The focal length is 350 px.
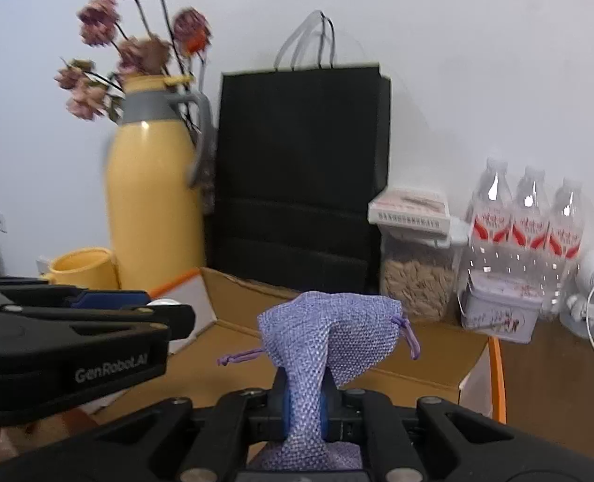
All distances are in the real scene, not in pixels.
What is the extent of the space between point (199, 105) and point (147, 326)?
35.7 cm

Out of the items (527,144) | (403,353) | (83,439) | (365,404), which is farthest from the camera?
(527,144)

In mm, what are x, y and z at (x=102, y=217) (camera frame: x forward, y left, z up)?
(839, 523, 79)

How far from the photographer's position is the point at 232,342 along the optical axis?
0.38 metres

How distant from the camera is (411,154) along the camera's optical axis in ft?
1.70

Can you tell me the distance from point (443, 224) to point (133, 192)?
1.246ft

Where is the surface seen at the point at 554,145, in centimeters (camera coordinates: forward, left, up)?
(41.6, -38.9, 16.5)

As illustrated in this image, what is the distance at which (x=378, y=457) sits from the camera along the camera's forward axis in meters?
0.06

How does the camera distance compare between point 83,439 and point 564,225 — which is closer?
point 83,439

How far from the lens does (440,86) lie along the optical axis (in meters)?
0.47

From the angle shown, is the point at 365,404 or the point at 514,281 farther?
the point at 514,281

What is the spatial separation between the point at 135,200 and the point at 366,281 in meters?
0.33

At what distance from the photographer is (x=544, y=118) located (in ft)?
1.35

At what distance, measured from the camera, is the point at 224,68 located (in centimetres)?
59.9

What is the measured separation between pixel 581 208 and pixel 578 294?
0.452ft

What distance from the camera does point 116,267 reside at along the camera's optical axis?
0.45 m

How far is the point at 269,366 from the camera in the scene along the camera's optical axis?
33.7 cm

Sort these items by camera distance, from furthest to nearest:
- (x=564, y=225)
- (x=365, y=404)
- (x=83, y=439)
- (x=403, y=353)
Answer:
(x=564, y=225) → (x=403, y=353) → (x=365, y=404) → (x=83, y=439)

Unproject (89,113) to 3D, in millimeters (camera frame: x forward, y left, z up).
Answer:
(473, 335, 222)

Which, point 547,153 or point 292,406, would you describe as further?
point 547,153

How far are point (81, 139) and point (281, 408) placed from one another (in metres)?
0.99

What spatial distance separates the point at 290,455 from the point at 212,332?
0.33m

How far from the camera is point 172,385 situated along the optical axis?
0.30 metres
